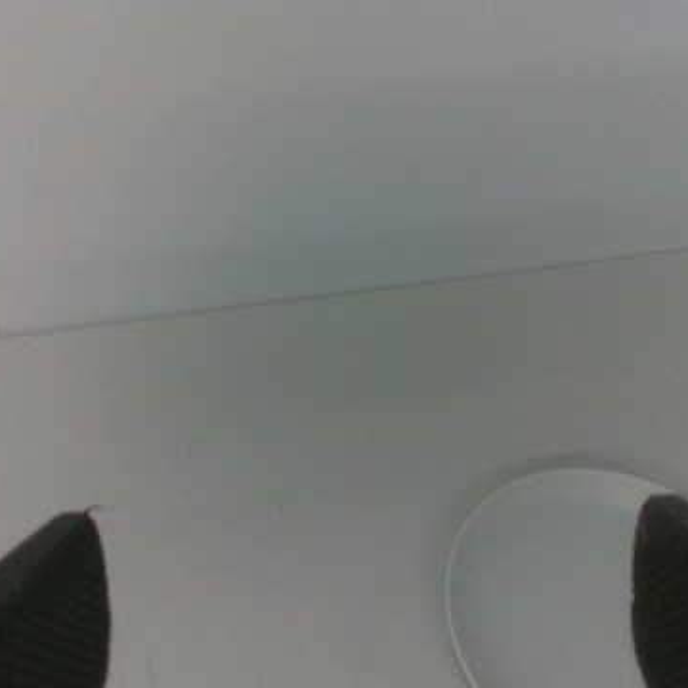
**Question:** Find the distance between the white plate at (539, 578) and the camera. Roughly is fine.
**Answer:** It's 20 in away.

